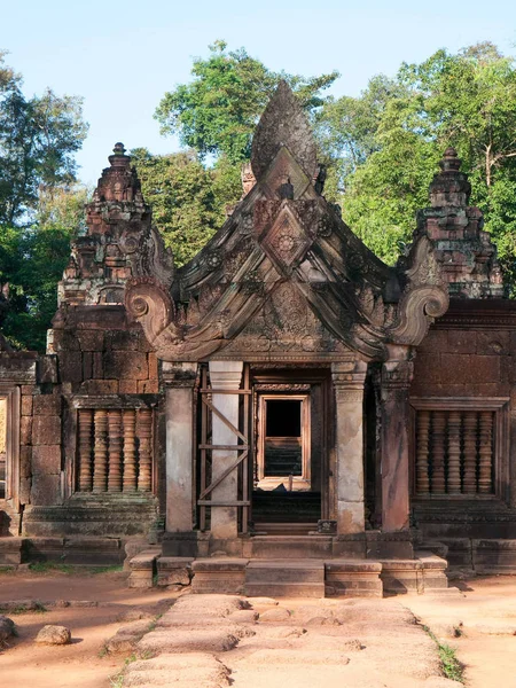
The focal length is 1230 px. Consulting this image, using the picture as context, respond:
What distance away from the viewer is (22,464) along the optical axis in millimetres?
13961

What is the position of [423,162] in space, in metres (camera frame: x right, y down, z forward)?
(4.24, -4.66, 31.58)

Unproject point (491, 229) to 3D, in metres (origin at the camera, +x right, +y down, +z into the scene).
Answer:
(5.74, -2.81, 30.33)

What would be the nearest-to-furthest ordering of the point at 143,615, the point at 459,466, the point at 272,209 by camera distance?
1. the point at 143,615
2. the point at 272,209
3. the point at 459,466

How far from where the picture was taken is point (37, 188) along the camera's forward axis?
50.4 m

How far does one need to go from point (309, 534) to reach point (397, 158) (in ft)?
71.3

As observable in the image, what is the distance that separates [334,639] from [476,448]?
6133 millimetres

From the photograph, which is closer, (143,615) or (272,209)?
(143,615)

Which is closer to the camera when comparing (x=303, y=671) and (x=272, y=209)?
(x=303, y=671)

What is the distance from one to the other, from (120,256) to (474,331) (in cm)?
1166

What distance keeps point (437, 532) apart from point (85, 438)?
4.10 m

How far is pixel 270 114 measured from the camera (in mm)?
12055

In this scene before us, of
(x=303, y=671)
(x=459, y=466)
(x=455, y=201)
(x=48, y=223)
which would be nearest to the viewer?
(x=303, y=671)

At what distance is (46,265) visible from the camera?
3722 centimetres

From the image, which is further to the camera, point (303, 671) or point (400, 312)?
point (400, 312)

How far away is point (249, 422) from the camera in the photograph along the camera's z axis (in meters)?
12.1

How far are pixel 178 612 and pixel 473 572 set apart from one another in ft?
16.3

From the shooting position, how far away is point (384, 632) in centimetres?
858

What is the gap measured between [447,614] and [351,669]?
3074 millimetres

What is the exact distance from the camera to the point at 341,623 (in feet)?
29.6

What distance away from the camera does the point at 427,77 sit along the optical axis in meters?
33.4

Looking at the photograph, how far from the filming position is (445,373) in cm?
1384

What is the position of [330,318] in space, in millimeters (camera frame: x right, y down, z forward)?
(683, -242, 11562)
